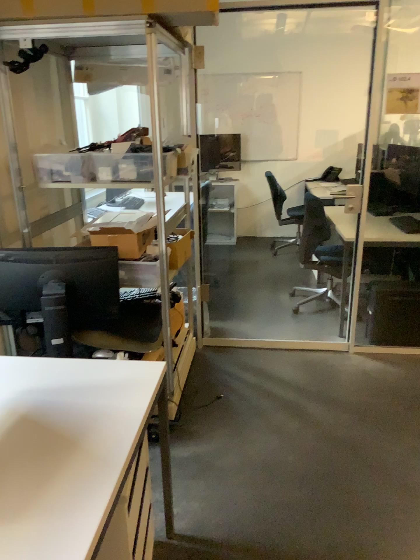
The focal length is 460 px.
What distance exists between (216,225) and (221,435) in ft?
4.28

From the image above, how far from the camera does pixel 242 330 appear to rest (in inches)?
133

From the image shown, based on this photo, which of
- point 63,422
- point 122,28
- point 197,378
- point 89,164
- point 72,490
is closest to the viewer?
point 72,490

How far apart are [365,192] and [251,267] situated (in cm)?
237

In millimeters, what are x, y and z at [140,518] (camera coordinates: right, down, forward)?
(-219, 775, 1471)

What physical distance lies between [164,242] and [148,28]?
1009 mm

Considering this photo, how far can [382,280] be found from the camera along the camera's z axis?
123 inches

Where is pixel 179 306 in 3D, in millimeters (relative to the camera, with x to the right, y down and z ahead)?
(-191, 208, 2979)

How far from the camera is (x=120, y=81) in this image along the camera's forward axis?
8.96 ft

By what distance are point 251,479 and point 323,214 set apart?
197 centimetres

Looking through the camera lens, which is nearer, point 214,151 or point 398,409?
point 398,409

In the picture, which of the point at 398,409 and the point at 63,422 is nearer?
the point at 63,422

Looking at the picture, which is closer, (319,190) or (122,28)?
(122,28)

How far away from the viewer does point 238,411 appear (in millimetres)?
2504

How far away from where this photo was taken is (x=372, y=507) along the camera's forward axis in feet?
6.08

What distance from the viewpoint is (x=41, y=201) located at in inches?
98.8

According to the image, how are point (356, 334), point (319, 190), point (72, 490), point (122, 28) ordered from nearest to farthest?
point (72, 490) → point (122, 28) → point (356, 334) → point (319, 190)

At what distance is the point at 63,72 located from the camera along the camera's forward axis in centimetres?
265

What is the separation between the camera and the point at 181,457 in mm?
2160

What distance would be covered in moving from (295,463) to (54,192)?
6.30 feet

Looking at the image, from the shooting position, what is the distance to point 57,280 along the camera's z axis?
6.70 feet

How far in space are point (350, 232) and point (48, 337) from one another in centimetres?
199

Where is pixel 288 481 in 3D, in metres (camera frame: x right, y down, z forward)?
(0.34, 0.89, 2.00)
